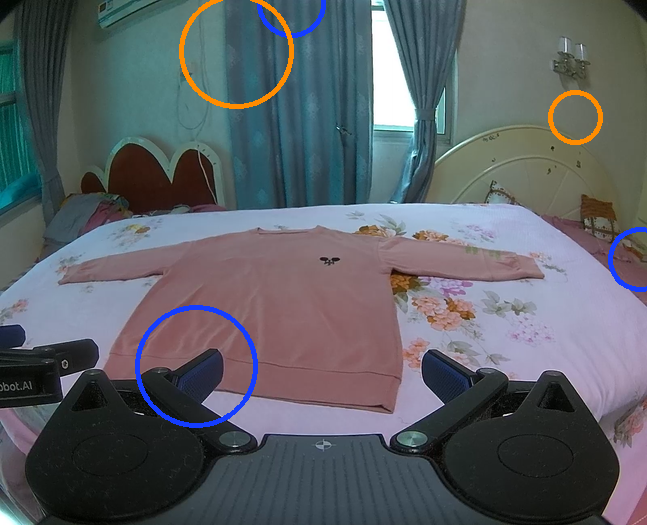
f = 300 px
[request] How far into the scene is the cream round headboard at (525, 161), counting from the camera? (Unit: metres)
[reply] 1.45 metres.
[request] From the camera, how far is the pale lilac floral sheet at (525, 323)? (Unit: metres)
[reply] 0.44 metres.
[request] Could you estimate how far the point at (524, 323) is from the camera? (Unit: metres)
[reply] 0.44 metres.
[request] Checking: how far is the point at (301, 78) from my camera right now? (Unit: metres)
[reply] 1.39 metres.
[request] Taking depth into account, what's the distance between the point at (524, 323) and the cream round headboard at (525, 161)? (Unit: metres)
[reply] 1.59 metres.
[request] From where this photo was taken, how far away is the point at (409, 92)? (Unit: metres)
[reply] 1.36 metres.
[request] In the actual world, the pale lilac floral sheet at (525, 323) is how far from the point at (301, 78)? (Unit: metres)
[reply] 1.61 metres.
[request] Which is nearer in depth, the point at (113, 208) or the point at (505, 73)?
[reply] The point at (505, 73).
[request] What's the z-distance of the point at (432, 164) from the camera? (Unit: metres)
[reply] 1.55 metres.
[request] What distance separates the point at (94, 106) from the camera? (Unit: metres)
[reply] 1.54 metres.
